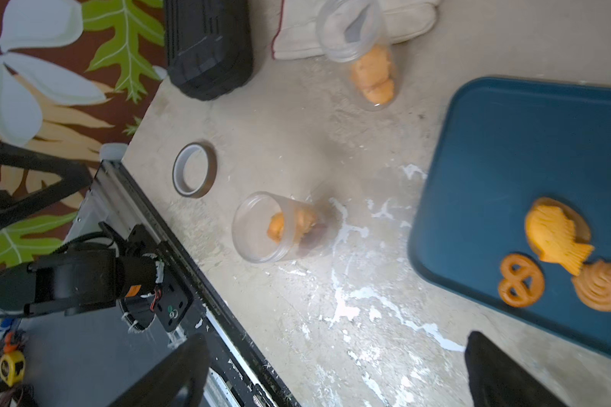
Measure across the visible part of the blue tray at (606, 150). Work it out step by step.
Actual span ≈ 22.4 cm
Edge pixels: (555, 333), (579, 86)
Apparent span = √((579 − 555)² + (333 − 86)²) = 248 px
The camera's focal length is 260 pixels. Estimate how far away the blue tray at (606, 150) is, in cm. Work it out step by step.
Distance = focal length × actual span ÷ apparent span = 260 × 22.4 ÷ 248 = 23.5 cm
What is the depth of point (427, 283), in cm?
29.3
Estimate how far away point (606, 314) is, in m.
0.23
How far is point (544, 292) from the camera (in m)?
0.25
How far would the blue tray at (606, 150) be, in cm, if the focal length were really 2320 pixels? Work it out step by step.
Distance = focal length × actual span ÷ apparent span = 2320 × 22.4 ÷ 248 = 209.5 cm
